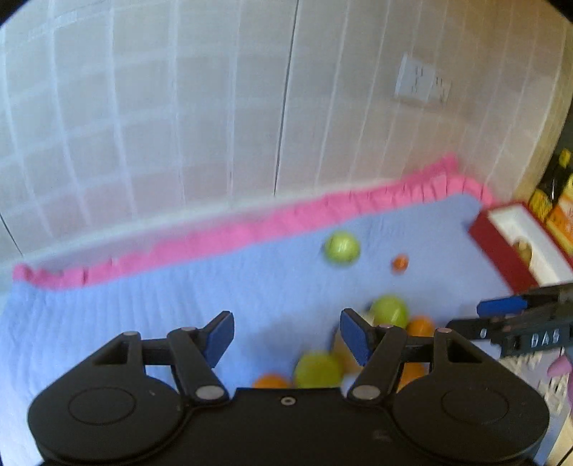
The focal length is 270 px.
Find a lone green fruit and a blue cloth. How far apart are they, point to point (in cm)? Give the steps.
Lone green fruit: pixel (341, 247), depth ≈ 35.7 cm
Blue cloth: pixel (143, 286), depth ≈ 29.9 cm
Difference in the image plane ≈ 25.9 cm
Depth difference = 35.7 - 29.9 = 5.8 cm
Distance = √(difference in the image plane² + depth difference²) = √(25.9² + 5.8²) = 26.5 cm
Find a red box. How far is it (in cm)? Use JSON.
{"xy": [497, 247], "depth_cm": 39.0}
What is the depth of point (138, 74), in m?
0.223
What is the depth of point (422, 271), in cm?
38.2
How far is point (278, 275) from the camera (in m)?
0.345
